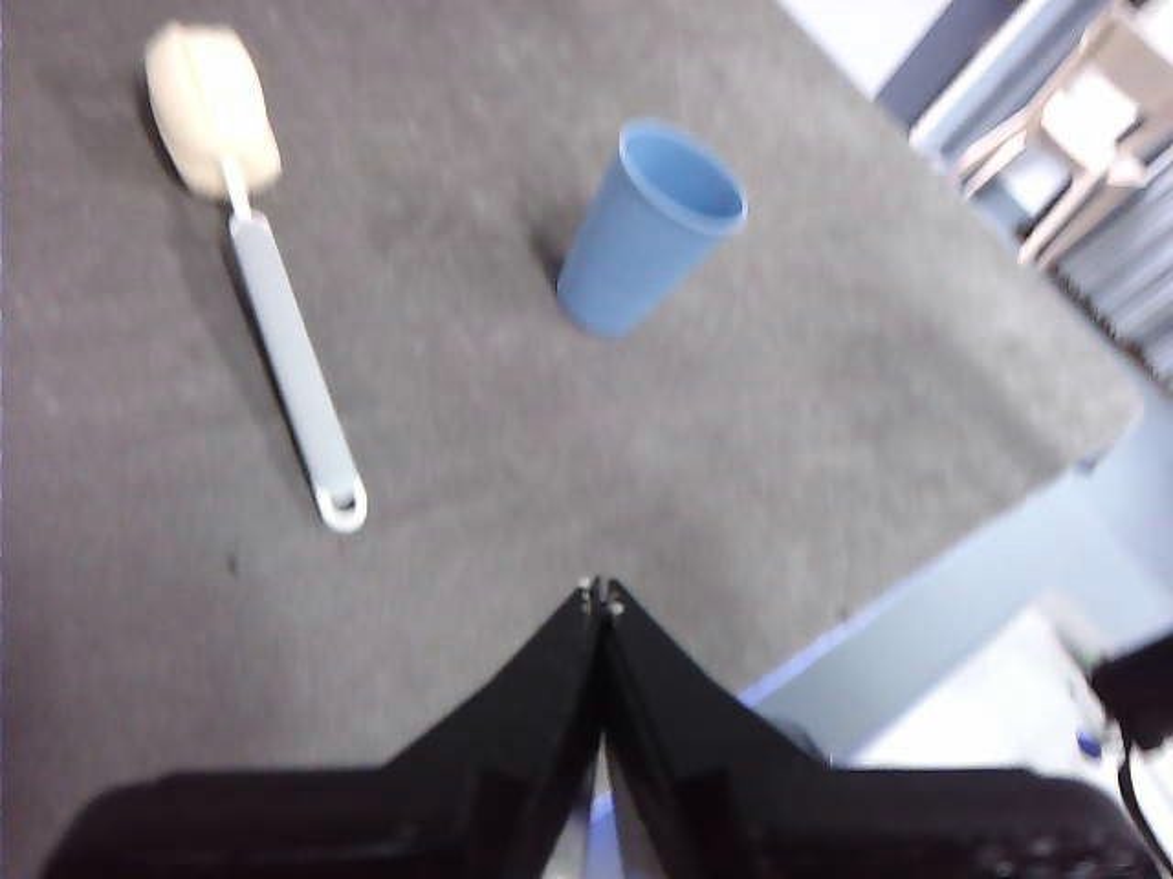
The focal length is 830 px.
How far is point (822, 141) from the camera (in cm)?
89.1
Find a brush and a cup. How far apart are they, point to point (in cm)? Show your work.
Brush: pixel (255, 255), depth ≈ 39.4 cm
Cup: pixel (649, 229), depth ≈ 44.5 cm
Offset across the image ≈ 19.1 cm
Depth offset = 44.5 − 39.4 = 5.1 cm
Straight-line distance = √(offset across the image² + depth offset²) = √(19.1² + 5.1²) = 19.8 cm
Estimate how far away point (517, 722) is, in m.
0.087
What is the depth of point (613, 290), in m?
0.485
